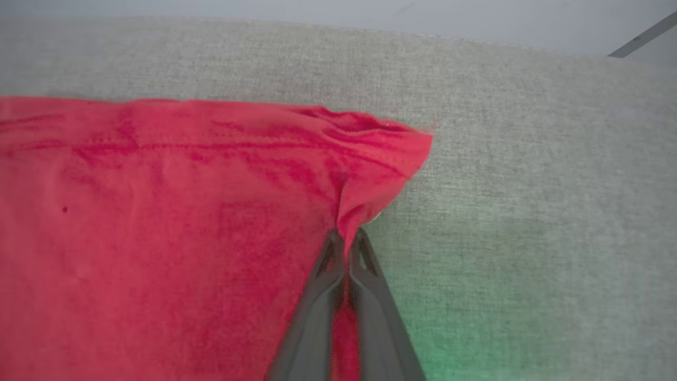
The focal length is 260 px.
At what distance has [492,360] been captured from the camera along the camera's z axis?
108 mm

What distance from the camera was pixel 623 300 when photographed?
11.7cm

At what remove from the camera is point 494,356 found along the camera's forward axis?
108mm

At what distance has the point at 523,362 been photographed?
0.108 metres

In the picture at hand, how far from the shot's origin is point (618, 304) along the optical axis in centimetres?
11.7

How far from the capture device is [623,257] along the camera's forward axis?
0.122 m

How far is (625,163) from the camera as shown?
0.123 metres

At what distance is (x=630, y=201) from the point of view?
128 millimetres
